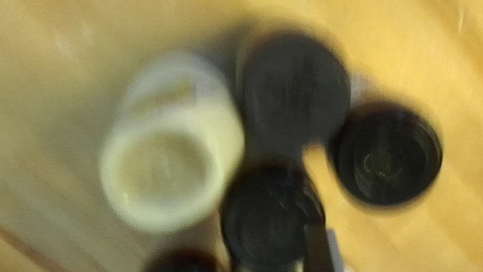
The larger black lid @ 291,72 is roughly 4.1 centimeters across.
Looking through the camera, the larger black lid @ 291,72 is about 21.3 centimeters away.
